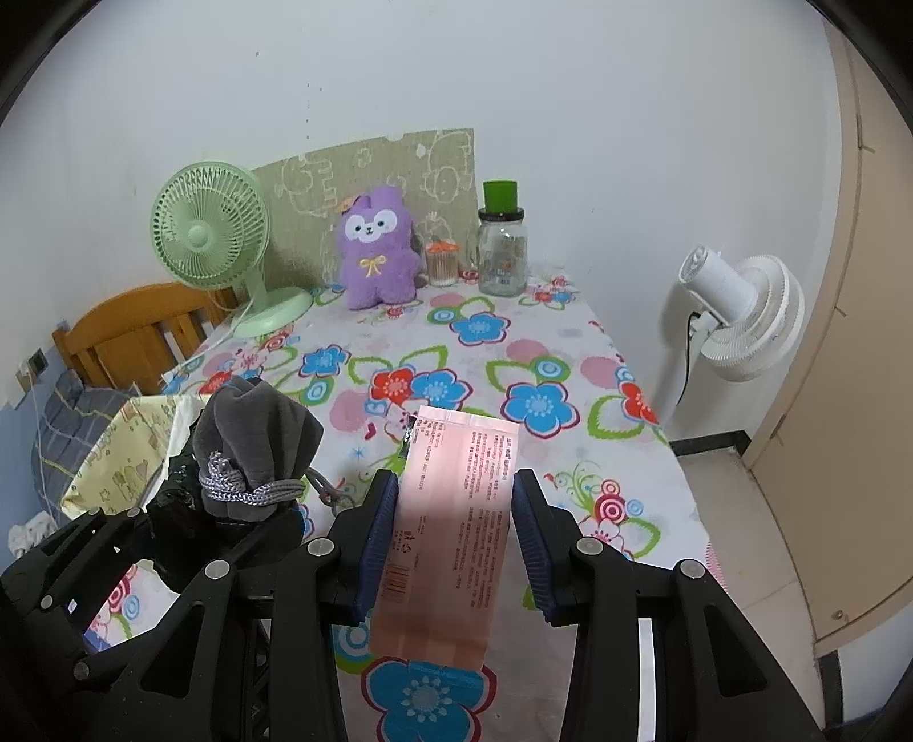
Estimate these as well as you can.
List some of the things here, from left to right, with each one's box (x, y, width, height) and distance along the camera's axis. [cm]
green fan: [151, 162, 162, 175]; 37.7 cm
gray drawstring pouch: [193, 377, 130, 145]; 10.6 cm
purple plush toy: [337, 186, 84, 124]; 53.7 cm
glass jar: [477, 209, 50, 88]; 50.4 cm

